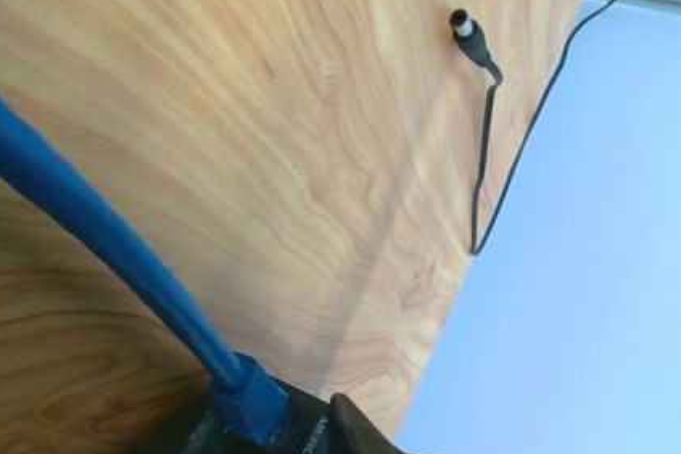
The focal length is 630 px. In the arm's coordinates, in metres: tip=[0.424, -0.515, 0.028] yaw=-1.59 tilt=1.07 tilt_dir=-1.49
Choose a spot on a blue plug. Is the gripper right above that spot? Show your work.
Blue plug: at (253, 398)
Going straight down, the gripper lands at: (271, 408)
Gap right in the image ≈ -0.010 m
Gap up in the image ≈ 0.015 m
Image right, in the arm's axes = (cos(yaw), sin(yaw)) = (cos(-1.59), sin(-1.59)) = (-0.019, -1.000)
Image up, in the arm's axes = (-sin(yaw), cos(yaw)) = (1.000, -0.019)
Move = gap right × image right + gap up × image up = -0.010 × (-0.019, -1.000) + 0.015 × (1.000, -0.019) = (0.015, 0.010) m
New position = tip + move = (0.424, -0.515) + (0.015, 0.010) = (0.439, -0.505) m
Distance to move = √(0.015² + 0.010²) = 0.018 m
Lined up (within 0.02 m)? 0.018 < 0.02, so yes
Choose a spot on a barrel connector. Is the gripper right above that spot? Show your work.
Barrel connector: at (470, 41)
Going straight down, the gripper lands at: (271, 408)
Gap right in the image ≈ 0.135 m
Gap up in the image ≈ 0.043 m
Image right, in the arm's axes = (cos(yaw), sin(yaw)) = (cos(-1.59), sin(-1.59)) = (-0.019, -1.000)
Image up, in the arm's axes = (-sin(yaw), cos(yaw)) = (1.000, -0.019)
Move = gap right × image right + gap up × image up = 0.135 × (-0.019, -1.000) + 0.043 × (1.000, -0.019) = (0.040, -0.136) m
New position = tip + move = (0.424, -0.515) + (0.040, -0.136) = (0.464, -0.651) m
Distance to move = √(0.040² + (-0.136)²) = 0.142 m
Lined up (within 0.02 m)? 0.142 ≥ 0.02, so no
